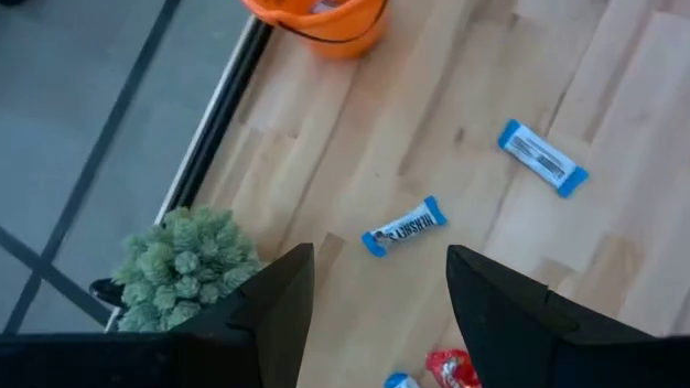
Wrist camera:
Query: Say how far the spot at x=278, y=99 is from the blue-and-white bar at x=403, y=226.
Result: Approximately 9.0 inches.
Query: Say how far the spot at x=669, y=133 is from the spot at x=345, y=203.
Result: Approximately 13.5 inches.
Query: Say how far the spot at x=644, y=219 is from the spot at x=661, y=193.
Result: Approximately 1.2 inches.
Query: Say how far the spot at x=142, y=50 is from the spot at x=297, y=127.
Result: Approximately 59.4 inches.
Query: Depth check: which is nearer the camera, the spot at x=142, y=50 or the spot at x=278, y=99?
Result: The spot at x=278, y=99.
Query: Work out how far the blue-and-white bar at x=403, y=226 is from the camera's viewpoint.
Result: Approximately 15.3 inches.
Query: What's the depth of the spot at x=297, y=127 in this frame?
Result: Approximately 17.7 inches.
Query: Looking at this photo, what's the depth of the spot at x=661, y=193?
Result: Approximately 13.7 inches.
